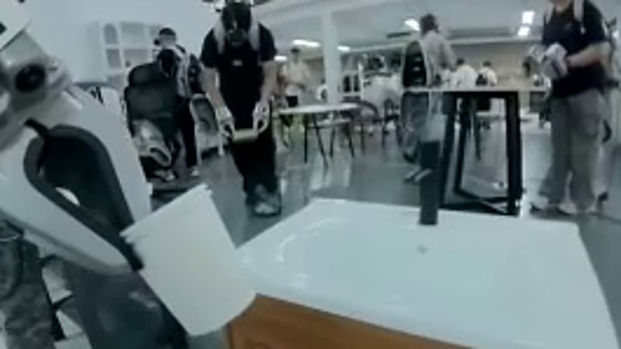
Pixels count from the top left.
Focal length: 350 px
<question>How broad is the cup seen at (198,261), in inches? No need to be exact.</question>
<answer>Probably around 2 inches.</answer>
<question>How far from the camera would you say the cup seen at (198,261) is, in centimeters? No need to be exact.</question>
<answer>Roughly 21 centimeters from the viewpoint.</answer>
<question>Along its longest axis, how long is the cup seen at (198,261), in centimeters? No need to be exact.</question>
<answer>Approximately 9 centimeters.</answer>
